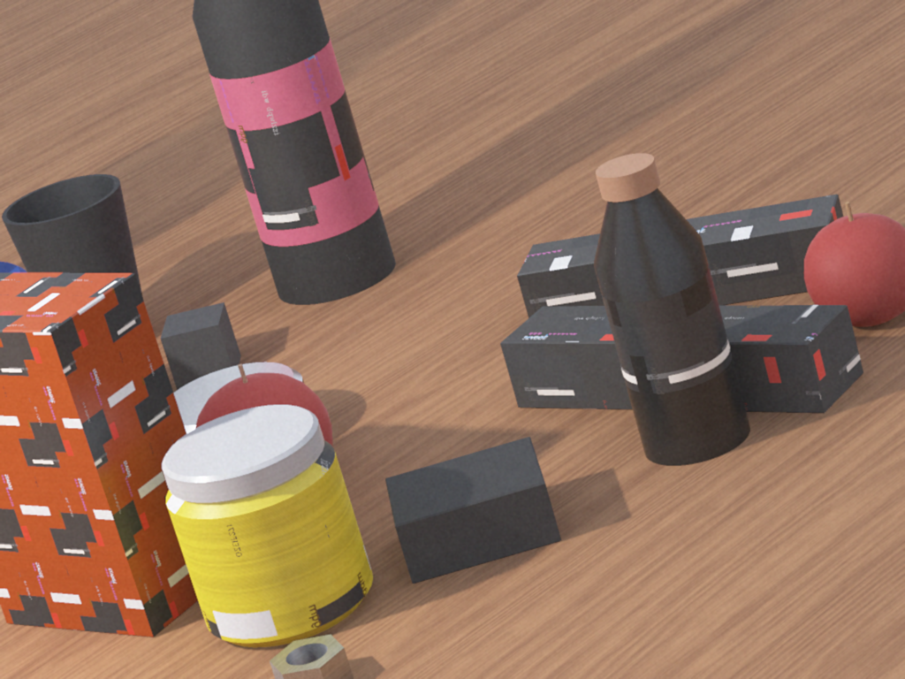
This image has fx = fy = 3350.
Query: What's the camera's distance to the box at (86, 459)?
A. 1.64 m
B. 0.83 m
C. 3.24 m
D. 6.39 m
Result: A.
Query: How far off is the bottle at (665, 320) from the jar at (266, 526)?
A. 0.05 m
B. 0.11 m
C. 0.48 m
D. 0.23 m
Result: D.
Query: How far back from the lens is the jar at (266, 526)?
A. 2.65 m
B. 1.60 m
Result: B.
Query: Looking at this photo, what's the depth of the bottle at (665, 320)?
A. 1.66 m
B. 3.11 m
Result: A.
